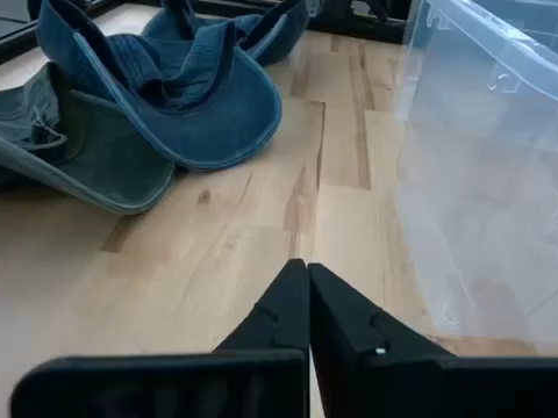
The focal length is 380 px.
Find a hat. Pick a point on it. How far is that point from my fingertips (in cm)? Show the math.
Where the fingertips would meet: at (311, 278), depth ≈ 11.0 cm
Hat: at (194, 93), depth ≈ 19.9 cm
Ahead = object depth - fingertip depth = 19.9 - 11.0 = 8.9 cm
Right of the fingertips ≈ -5.3 cm
Down from the fingertips ≈ -8.2 cm
Straight-line distance = sqrt(ahead^2 + right^2 + down^2) = sqrt(8.9^2 + (-5.3)^2 + (-8.2)^2) = 13.2 cm
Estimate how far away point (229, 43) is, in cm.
19.9
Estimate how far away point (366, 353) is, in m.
0.060
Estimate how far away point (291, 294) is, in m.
0.082
